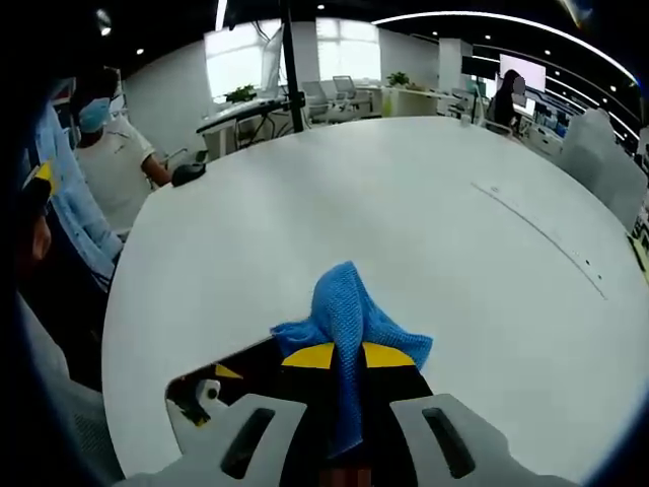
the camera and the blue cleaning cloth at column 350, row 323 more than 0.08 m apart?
Yes
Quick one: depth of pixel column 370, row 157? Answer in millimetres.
353
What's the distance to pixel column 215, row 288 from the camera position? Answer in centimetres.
17.5
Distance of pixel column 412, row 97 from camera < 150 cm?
No
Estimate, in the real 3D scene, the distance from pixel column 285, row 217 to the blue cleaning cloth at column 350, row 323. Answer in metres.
0.165
